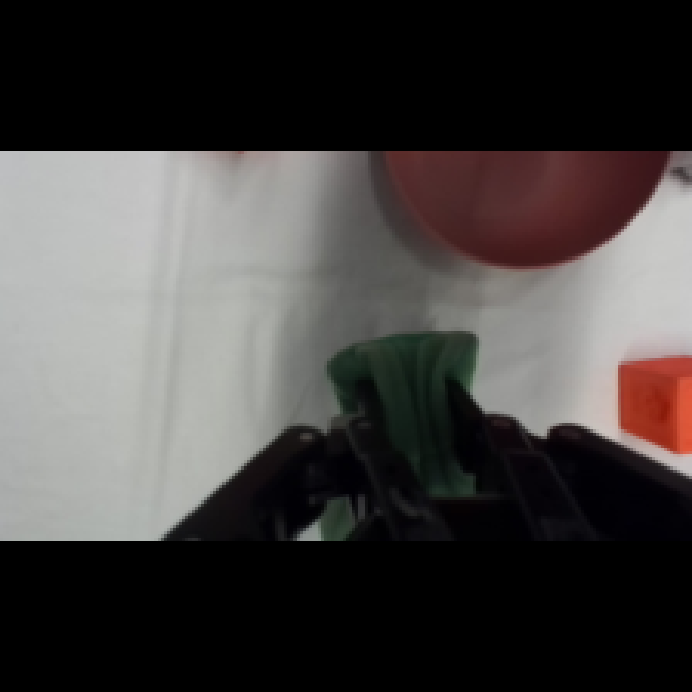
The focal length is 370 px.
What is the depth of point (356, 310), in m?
0.286
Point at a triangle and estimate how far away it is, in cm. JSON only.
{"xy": [656, 403], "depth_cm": 26.7}
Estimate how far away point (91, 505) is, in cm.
30.0
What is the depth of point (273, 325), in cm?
28.5
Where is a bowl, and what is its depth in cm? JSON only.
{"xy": [517, 205], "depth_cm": 27.3}
